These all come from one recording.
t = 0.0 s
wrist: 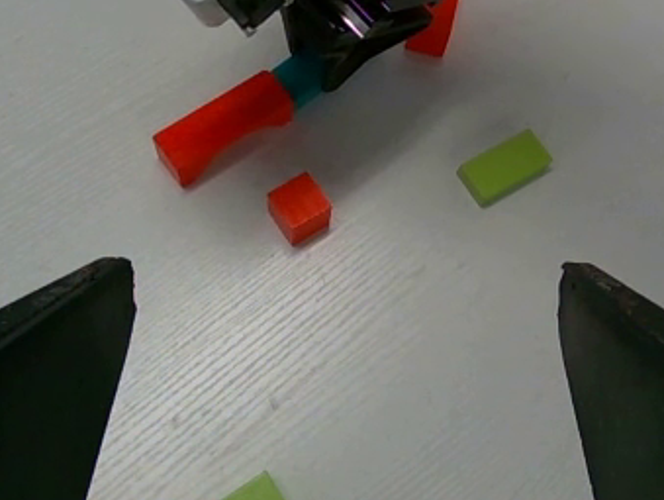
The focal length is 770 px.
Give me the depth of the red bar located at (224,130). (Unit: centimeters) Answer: 41.8 cm
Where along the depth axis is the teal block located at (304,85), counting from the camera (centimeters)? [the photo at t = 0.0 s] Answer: 44.2 cm
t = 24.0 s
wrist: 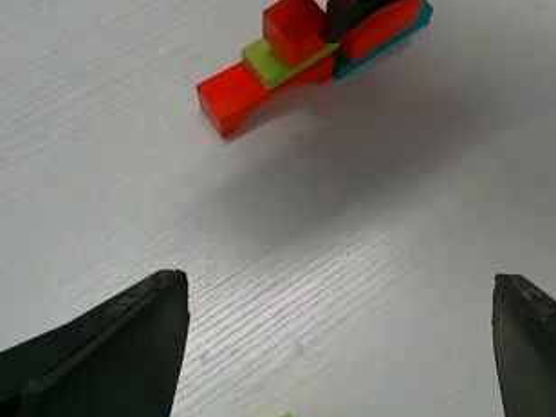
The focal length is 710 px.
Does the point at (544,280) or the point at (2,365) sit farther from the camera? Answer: The point at (544,280)
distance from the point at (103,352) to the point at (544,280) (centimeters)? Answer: 32.4 cm
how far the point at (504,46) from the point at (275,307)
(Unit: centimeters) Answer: 21.7 cm
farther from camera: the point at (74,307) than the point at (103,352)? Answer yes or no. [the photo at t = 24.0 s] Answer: Yes
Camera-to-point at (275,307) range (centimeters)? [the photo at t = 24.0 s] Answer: 37.6 cm
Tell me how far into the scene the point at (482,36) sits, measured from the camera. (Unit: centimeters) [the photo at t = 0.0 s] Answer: 47.8 cm
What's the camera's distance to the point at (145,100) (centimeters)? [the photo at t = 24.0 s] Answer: 41.6 cm
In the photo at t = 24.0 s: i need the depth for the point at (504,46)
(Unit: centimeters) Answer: 43.1 cm
